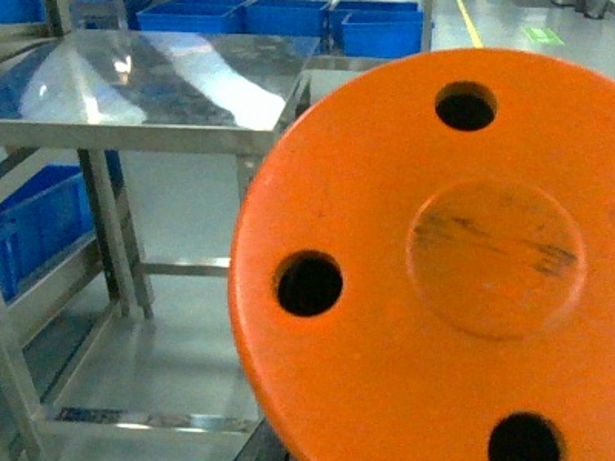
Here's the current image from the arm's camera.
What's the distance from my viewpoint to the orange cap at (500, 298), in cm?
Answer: Somewhere near 7.4 cm.
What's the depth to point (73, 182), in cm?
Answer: Maybe 166.4 cm.
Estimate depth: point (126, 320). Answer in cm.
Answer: I'd say 179.9 cm.
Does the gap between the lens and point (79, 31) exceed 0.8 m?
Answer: yes
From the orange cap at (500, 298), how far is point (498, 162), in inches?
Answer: Roughly 0.7 in in a straight line.
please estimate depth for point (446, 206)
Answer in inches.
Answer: It's roughly 3.1 in from the lens.
